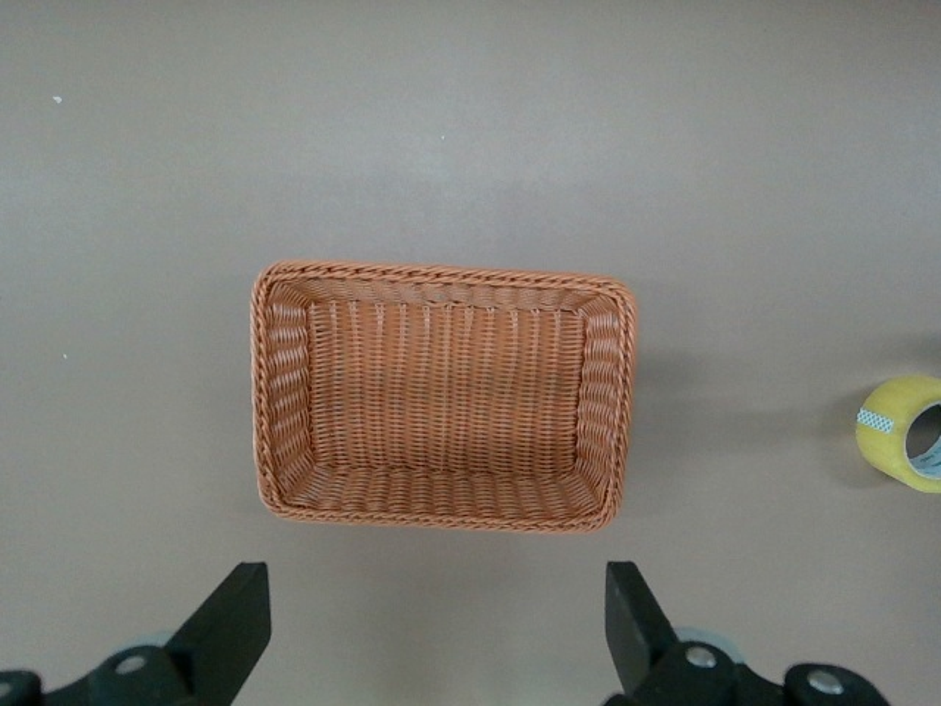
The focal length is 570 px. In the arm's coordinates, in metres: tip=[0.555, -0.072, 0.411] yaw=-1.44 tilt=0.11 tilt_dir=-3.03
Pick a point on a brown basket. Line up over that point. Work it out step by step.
Brown basket: at (430, 396)
Going straight down, the gripper lands at: (465, 339)
Offset right in the image ≈ -0.037 m
Offset up in the image ≈ -0.058 m
Image right, in the arm's axes = (cos(yaw), sin(yaw)) = (cos(-1.44), sin(-1.44)) = (0.130, -0.991)
Image up, in the arm's axes = (-sin(yaw), cos(yaw)) = (0.991, 0.130)
Move = offset right · image right + offset up · image up = -0.037 · (0.130, -0.991) + (-0.058) · (0.991, 0.130) = (-0.062, 0.029) m
Target = tip + move = (0.555, -0.072) + (-0.062, 0.029) = (0.493, -0.043) m
Length of the move = √((-0.062)² + 0.029²) = 0.068 m
Already lined up (within 0.02 m)? 0.068 ≥ 0.02, so no
